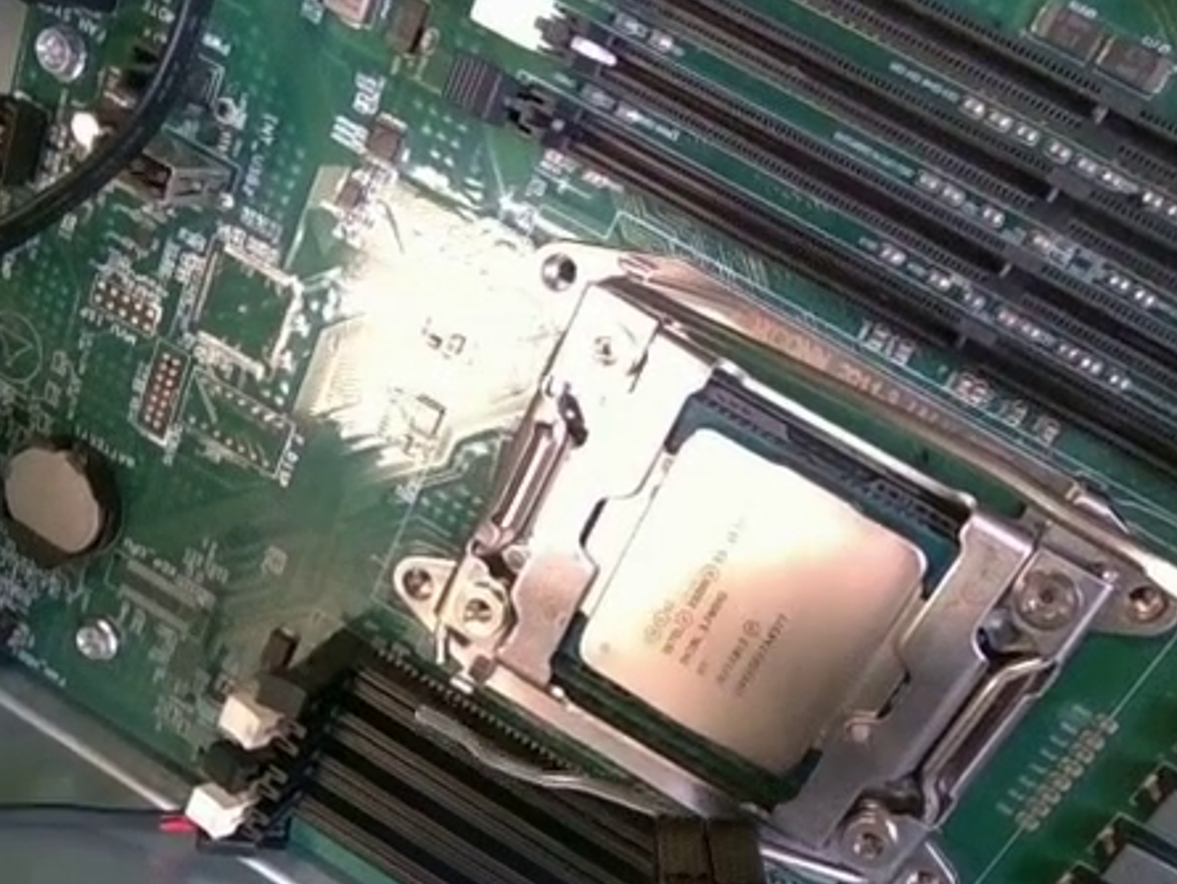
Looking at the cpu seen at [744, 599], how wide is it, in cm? Side to side, the width of the cpu seen at [744, 599] is about 3.9 cm.
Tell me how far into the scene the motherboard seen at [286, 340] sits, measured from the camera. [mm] Seen from the camera, the motherboard seen at [286, 340] lies at a depth of 165 mm.
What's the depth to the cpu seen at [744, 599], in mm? From where the picture was taken, the cpu seen at [744, 599] is about 148 mm away.
